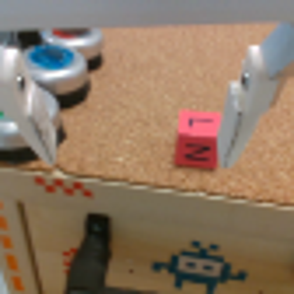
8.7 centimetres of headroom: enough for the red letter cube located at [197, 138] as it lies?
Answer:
yes
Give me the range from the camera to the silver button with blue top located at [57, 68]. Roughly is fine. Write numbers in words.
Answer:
thirty-seven centimetres
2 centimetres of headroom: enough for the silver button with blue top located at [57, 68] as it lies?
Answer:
no
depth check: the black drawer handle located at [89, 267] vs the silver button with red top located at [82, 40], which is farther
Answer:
the silver button with red top
